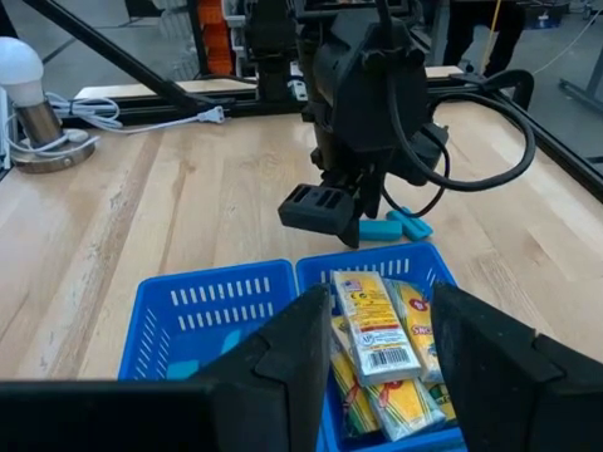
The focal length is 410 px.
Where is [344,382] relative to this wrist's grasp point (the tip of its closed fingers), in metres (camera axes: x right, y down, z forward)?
(0.009, 0.087, 0.164)

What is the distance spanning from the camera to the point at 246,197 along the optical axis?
502 mm

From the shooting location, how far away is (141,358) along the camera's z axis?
0.277 meters

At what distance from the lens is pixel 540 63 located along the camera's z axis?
3.238 m

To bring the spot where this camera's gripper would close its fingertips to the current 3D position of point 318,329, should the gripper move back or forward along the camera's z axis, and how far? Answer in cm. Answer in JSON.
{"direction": "back", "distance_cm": 2.7}

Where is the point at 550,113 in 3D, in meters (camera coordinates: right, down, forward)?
(1.730, -0.781, 2.644)

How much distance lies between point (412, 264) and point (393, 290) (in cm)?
3.2

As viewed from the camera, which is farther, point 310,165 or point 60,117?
point 60,117

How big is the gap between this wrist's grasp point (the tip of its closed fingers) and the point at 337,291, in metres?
0.199

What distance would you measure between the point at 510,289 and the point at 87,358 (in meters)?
0.363

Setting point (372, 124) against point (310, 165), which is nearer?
point (372, 124)

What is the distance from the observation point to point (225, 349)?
1.081 ft

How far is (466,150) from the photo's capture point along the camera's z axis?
565 millimetres

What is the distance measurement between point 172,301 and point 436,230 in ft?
0.893

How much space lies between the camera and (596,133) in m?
2.372

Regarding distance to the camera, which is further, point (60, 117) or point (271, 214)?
point (60, 117)

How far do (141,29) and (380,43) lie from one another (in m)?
4.315

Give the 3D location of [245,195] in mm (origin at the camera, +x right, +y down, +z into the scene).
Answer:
(-67, -38, 505)

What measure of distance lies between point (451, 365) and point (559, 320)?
303 mm

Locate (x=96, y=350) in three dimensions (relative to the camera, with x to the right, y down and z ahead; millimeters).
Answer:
(-163, 100, 339)

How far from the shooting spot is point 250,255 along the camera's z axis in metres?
0.419

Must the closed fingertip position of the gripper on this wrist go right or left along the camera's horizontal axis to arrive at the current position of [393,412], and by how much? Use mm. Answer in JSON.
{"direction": "right", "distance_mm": 35}

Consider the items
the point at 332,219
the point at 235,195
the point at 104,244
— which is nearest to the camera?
the point at 332,219

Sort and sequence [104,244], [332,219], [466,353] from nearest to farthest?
1. [466,353]
2. [332,219]
3. [104,244]

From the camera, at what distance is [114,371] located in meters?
0.322

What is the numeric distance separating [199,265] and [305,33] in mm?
239

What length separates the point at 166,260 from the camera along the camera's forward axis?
1.379ft
